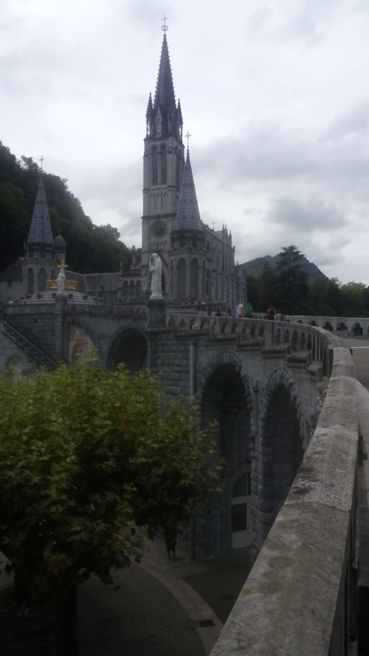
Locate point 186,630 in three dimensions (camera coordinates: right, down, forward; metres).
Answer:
(0.04, 7.60, 13.33)

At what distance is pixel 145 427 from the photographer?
11.0 m

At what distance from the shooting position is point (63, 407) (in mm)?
10844

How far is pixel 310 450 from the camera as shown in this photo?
3.22m

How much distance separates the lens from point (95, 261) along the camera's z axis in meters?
78.0

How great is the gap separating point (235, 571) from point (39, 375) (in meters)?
9.73

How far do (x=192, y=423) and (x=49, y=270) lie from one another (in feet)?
149

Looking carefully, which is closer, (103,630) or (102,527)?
(102,527)

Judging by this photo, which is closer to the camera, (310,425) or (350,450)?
(350,450)

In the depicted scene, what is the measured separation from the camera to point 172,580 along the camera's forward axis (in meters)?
16.6

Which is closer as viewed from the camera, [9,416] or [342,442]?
[342,442]

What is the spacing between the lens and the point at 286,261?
190 ft

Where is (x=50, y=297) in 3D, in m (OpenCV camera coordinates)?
(-8.46, -1.92, 33.41)

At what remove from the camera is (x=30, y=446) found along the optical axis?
32.0ft

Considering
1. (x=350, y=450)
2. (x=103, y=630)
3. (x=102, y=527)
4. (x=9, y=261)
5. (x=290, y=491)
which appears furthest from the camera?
(x=9, y=261)

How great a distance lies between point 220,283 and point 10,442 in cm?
7036

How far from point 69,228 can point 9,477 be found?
67.6m

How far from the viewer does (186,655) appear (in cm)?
1199

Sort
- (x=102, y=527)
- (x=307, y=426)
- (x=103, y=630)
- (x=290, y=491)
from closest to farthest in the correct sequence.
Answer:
1. (x=290, y=491)
2. (x=102, y=527)
3. (x=307, y=426)
4. (x=103, y=630)

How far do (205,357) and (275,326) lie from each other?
4.59 meters

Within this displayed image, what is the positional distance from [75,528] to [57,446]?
5.11 ft

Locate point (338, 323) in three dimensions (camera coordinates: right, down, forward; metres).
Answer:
(6.17, -0.17, 21.20)

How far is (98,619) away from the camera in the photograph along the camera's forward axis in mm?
13555
